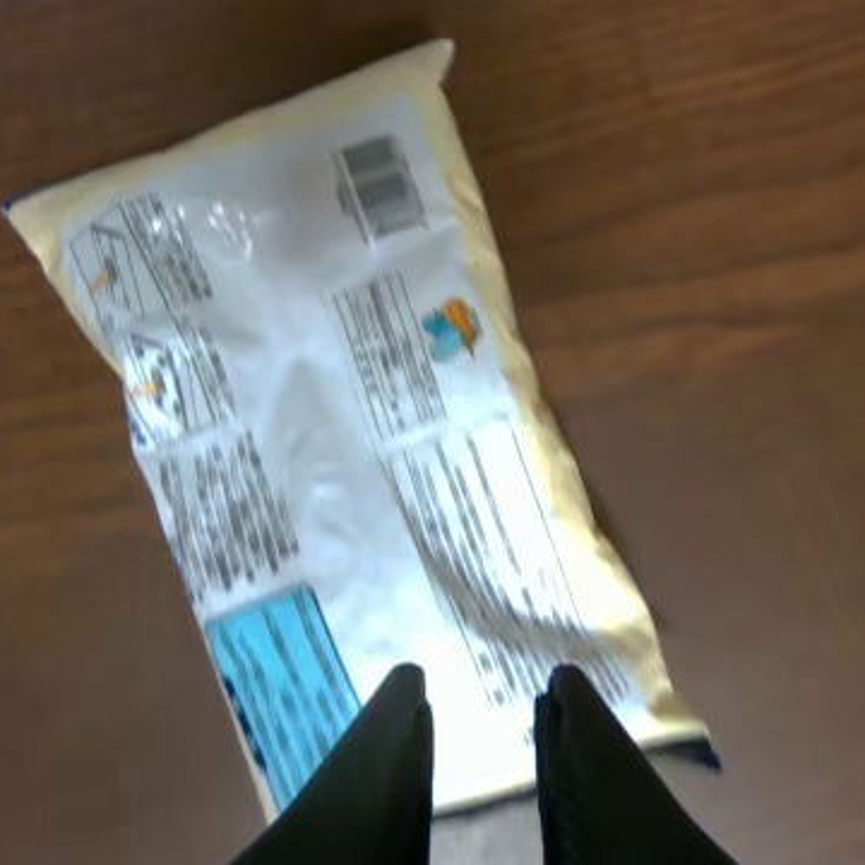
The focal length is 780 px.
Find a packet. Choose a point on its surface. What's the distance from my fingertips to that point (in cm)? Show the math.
Where the fingertips would meet: at (471, 710), depth ~ 9.5 cm
Packet: at (267, 255), depth ~ 20.0 cm
Ahead = object depth - fingertip depth = 20.0 - 9.5 = 10.5 cm
Right of the fingertips ~ -5.3 cm
Down from the fingertips ~ -8.0 cm
Distance = sqrt(ahead**2 + right**2 + down**2) = sqrt(10.5**2 + (-5.3)**2 + (-8.0)**2) = 14.2 cm
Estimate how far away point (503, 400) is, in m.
0.208
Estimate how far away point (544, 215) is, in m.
0.248
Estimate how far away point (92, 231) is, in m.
0.197
